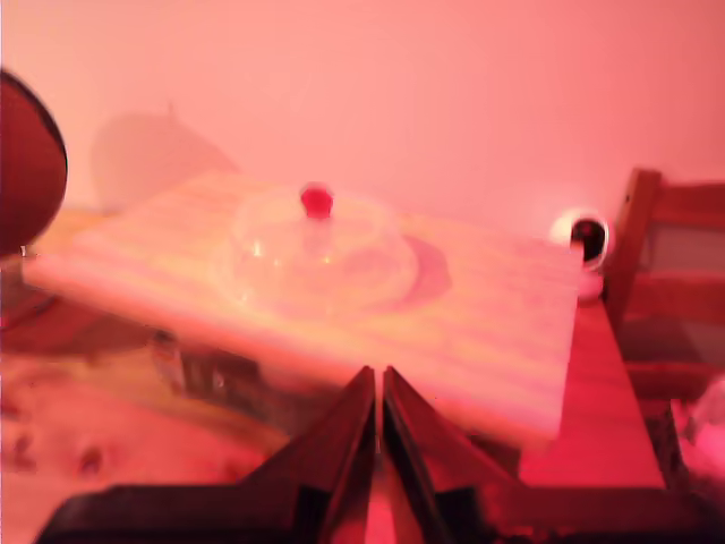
Question: What's the depth of the spot at pixel (23, 517) in this frame, in centimetres?
Answer: 39.9 cm

Question: Compute the depth of the spot at pixel (412, 424) in camera coordinates. [centimetres]
Answer: 9.8 cm

Question: Camera-to-spot at pixel (418, 338) range, in centimetres?
Answer: 39.5 cm

